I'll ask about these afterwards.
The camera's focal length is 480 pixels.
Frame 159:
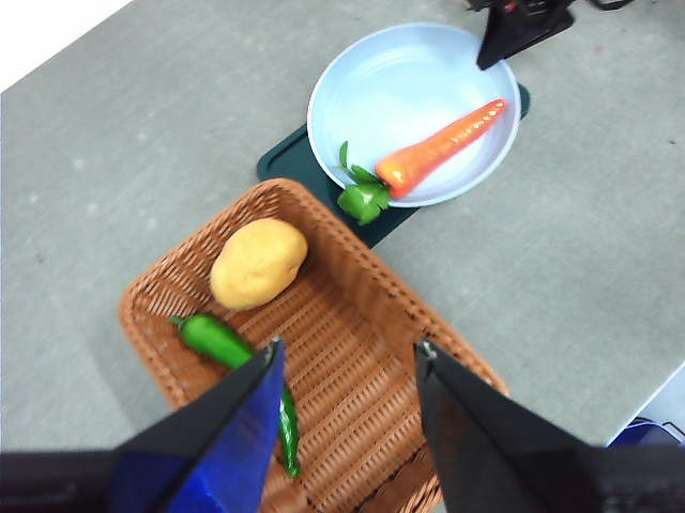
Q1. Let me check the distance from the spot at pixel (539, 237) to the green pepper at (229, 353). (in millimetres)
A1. 295 mm or so.

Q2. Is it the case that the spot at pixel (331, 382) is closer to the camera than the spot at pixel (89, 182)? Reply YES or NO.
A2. YES

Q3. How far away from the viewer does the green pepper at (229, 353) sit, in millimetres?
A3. 404 mm or so.

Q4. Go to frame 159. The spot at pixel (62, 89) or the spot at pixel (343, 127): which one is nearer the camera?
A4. The spot at pixel (343, 127) is in front.

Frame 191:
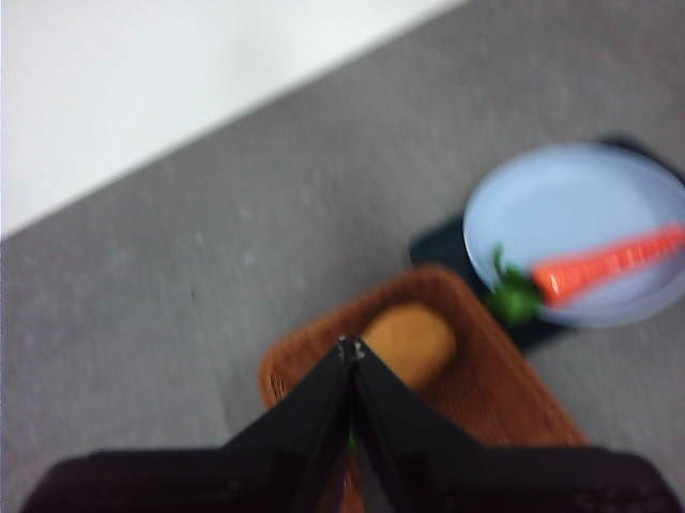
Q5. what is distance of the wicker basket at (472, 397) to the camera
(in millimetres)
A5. The wicker basket at (472, 397) sits about 416 mm away.

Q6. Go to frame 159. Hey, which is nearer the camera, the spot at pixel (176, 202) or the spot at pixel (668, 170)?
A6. The spot at pixel (668, 170) is closer to the camera.

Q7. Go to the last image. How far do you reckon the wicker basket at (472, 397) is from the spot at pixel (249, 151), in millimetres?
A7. About 460 mm, straight-line.

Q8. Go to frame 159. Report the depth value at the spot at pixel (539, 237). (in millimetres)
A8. 448 mm.

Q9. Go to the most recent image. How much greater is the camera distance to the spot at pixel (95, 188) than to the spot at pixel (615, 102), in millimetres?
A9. My estimate is 153 mm.

